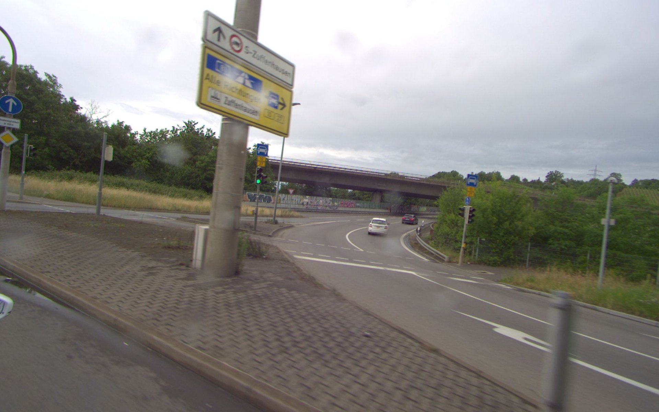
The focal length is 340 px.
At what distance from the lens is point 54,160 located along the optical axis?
38.1 m

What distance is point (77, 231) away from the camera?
30.0ft

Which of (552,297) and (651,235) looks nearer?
(552,297)

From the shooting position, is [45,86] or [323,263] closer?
[323,263]

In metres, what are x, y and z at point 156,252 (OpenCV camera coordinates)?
(-4.04, 0.83, 7.85)

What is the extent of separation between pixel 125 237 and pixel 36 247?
247 cm

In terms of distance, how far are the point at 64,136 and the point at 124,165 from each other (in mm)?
6404

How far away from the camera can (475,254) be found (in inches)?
730

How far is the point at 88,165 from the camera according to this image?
41201 millimetres

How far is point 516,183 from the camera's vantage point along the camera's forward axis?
18460 millimetres

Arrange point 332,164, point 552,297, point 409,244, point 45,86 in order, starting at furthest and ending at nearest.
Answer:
1. point 332,164
2. point 45,86
3. point 409,244
4. point 552,297

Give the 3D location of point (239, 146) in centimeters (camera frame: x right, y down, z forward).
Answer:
(-467, -335, 1718)

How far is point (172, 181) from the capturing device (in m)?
43.4

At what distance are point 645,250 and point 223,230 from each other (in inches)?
790

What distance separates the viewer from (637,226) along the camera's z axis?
48.8 feet

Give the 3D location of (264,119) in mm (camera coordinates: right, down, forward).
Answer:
(-1304, -1819, 6679)

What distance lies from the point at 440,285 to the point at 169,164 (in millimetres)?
46684

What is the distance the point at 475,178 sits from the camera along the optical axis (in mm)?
17493

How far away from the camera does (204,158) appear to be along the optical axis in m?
45.8

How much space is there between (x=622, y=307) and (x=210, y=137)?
181ft

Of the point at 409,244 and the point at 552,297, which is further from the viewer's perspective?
the point at 409,244

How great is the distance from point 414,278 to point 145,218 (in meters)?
13.3

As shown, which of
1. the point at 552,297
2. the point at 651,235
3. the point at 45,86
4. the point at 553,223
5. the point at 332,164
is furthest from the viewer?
the point at 332,164
